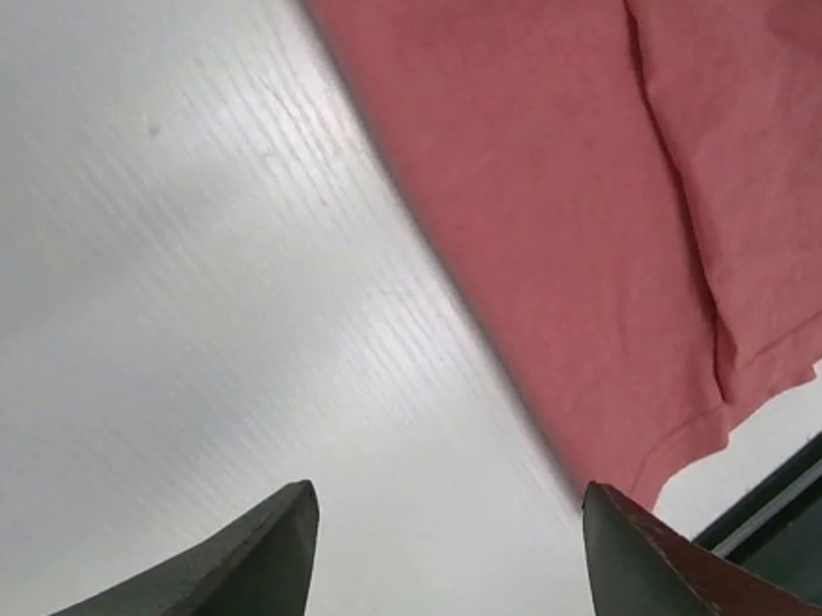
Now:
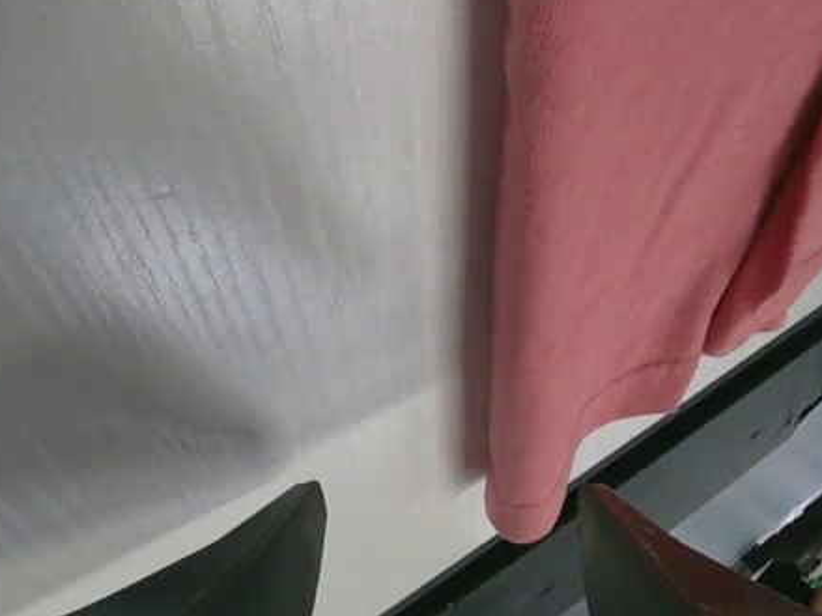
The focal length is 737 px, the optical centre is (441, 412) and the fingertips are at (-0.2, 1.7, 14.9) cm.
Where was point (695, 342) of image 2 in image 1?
[712, 399]
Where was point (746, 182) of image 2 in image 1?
[677, 300]
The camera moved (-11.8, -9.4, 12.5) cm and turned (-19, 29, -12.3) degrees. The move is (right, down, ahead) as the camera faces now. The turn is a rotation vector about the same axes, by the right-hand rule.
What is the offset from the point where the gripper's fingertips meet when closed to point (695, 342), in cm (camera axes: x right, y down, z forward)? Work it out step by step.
Match in image 1: (712, 399)
Lens distortion: small
Without the rotation = (712, 399) rotated by (19, -29, 12.3) degrees = (354, 167)
Shift in x = 354 - 695 = -341 px
Pixels from centre = 354 - 441 = -87 px
Depth = (focal length · move right - pixels from centre · move ahead) / shift = (737 · (-11.8) - (-87) · 12.5) / (-341) = (-8696.6 - (-1087.5)) / (-341) = -7609.1 / (-341) = 22.3 cm
Right of the camera = (x - centre x) · depth / focal length = (695 - 441) · 22.3 / 737 = 7.7 cm
Down from the camera = (y - centre y) · depth / focal length = (342 - 412) · 22.3 / 737 = -2.1 cm
From the fingertips = (right, down, depth) - fingertips = (7.7, -2.1, 22.3) - (-0.2, 1.7, 14.9) = (7.9, -3.8, 7.4) cm
Would the fingertips close on that exact spot? no
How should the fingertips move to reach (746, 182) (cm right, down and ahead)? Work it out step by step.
Match in image 1: (677, 300)
Lens distortion: small
Without the rotation = (677, 300) rotated by (19, -29, 12.3) degrees = (346, 51)
Shift in x = 346 - 746 = -400 px
Pixels from centre = 346 - 441 = -95 px
Depth = (focal length · move right - pixels from centre · move ahead) / shift = (737 · (-11.8) - (-95) · 12.5) / (-400) = (-8696.6 - (-1187.5)) / (-400) = -7509.1 / (-400) = 18.8 cm
Right of the camera ≈ 7.9 cm
Down from the camera ≈ -6.0 cm
From the fingertips = (right, down, depth) - fingertips = (7.9, -6.0, 18.8) - (-0.2, 1.7, 14.9) = (8.1, -7.7, 3.9) cm
Would the fingertips close on that exact spot? no
